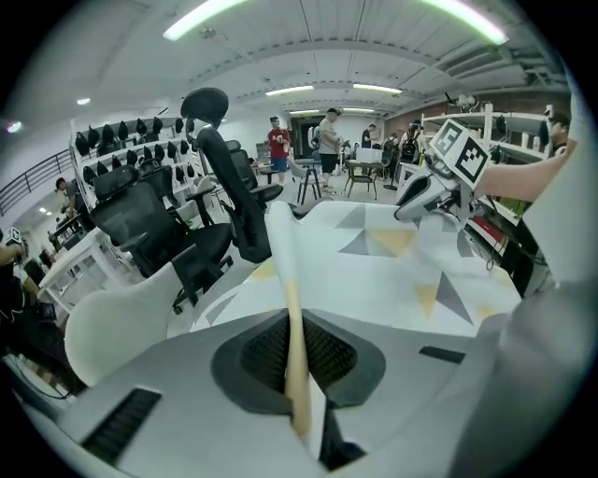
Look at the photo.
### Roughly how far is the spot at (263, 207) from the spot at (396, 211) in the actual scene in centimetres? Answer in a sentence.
The real-world distance between the spot at (263, 207) and the spot at (396, 211) is approximately 101 cm.

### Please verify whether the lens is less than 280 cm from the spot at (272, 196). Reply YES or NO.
YES

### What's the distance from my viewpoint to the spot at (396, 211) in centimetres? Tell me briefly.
The depth at the spot at (396, 211) is 22 cm.

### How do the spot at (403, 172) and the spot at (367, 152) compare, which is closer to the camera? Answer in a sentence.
The nearer to the camera, of the spot at (403, 172) and the spot at (367, 152), is the spot at (403, 172).

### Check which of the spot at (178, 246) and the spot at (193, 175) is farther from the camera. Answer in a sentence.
Ranking the spot at (178, 246) and the spot at (193, 175) by depth, the farther comes out as the spot at (193, 175).

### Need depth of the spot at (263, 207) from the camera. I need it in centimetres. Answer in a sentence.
The range from the camera to the spot at (263, 207) is 111 cm.

